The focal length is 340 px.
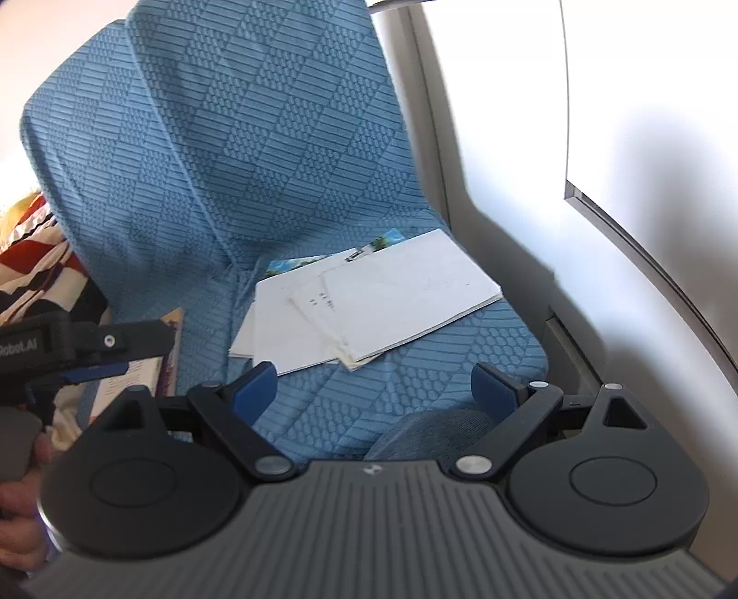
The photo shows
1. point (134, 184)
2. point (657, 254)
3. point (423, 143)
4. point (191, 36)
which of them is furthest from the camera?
point (423, 143)

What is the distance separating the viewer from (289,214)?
1.766ft

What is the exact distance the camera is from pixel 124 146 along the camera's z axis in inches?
16.97

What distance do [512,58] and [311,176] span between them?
349mm

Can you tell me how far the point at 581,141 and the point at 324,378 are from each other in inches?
15.53

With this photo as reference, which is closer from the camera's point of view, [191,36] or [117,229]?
[191,36]

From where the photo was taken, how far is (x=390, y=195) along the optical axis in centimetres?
54.8

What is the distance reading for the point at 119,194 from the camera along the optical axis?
47.6 centimetres

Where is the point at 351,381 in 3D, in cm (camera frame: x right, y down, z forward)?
(-2.8, 9.0, 35.9)

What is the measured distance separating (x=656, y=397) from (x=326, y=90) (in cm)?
60.1

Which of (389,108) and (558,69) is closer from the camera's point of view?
(558,69)

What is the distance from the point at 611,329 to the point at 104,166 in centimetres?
84.3

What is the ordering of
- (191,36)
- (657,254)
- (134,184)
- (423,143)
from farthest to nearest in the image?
(423,143) > (134,184) > (191,36) > (657,254)

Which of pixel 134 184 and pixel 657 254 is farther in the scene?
pixel 134 184

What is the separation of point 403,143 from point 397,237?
0.15 metres

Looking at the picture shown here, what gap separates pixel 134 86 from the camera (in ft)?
1.22

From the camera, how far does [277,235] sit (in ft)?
1.81

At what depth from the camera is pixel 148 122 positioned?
0.42 m

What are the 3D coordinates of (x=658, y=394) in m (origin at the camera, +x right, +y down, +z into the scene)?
(0.326, 0.112, 0.286)

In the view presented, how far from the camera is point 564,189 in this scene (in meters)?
0.37

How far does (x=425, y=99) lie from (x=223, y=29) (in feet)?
1.32

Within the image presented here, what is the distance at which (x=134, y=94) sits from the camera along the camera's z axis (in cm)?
38.0

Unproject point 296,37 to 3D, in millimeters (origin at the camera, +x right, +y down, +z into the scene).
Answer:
(-118, -378, 380)
